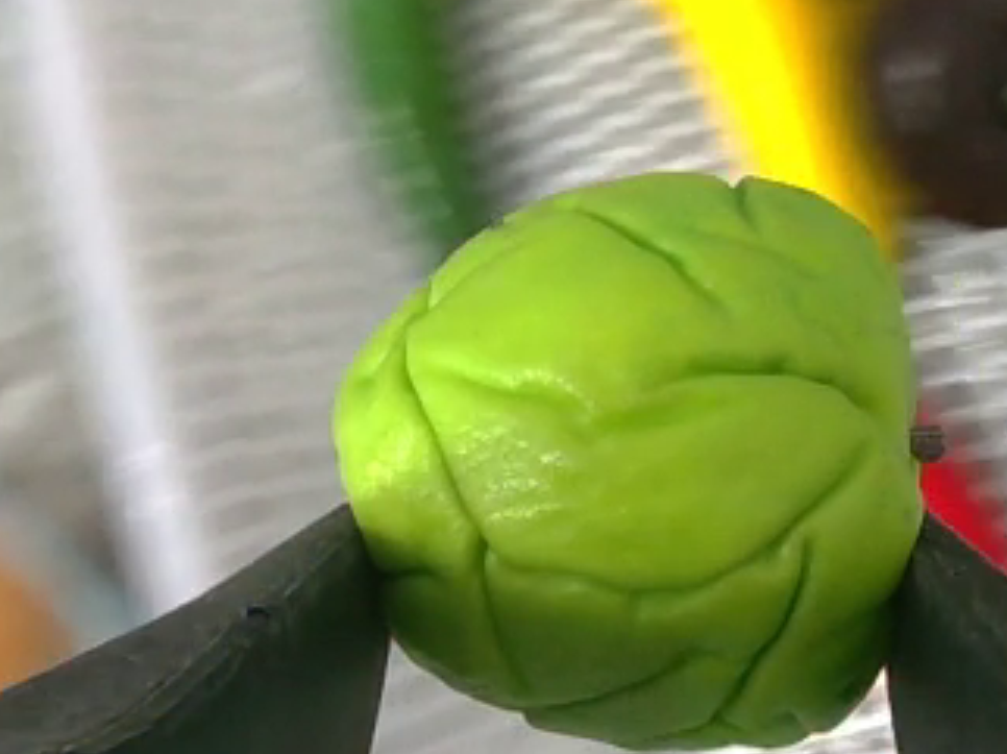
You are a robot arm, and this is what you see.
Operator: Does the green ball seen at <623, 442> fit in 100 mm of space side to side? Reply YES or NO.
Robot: YES
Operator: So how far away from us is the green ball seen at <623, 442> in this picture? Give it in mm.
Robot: 116 mm
